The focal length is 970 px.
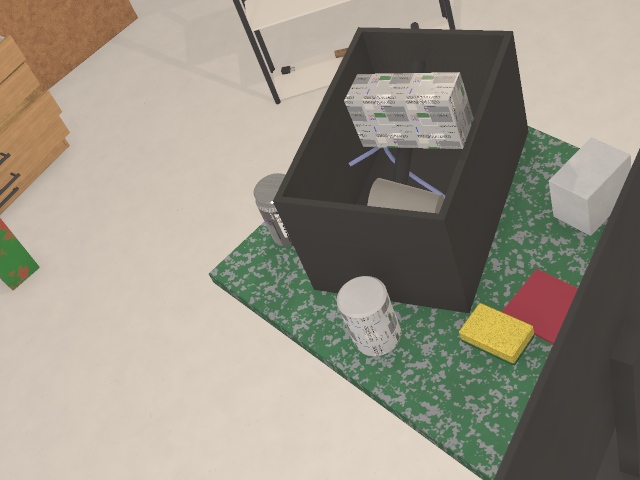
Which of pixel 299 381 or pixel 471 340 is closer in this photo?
pixel 471 340

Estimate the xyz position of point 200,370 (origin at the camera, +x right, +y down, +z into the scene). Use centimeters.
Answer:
(-31.4, 34.3, 254.9)

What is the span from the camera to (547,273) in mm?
1460

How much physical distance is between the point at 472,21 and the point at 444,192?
167.2cm

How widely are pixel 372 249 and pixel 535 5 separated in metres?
1.956

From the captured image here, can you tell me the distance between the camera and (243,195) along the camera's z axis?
2918mm

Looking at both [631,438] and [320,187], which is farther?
[320,187]

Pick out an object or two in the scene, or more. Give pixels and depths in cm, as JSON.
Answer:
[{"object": "can", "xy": [369, 315], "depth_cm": 136.8}, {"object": "box", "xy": [589, 185], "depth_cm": 143.2}]

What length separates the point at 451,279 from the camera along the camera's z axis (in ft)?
4.583

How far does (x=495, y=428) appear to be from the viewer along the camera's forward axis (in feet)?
4.343

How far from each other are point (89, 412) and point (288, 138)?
1035mm

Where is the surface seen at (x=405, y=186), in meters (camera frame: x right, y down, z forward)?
(0.125, -0.078, 1.414)

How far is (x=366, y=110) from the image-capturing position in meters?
1.450

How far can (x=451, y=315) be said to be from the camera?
145.9 centimetres

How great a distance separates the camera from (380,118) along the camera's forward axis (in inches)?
57.20

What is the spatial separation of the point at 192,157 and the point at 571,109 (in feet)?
3.855

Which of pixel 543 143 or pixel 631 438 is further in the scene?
pixel 543 143

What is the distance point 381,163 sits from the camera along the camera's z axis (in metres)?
1.695
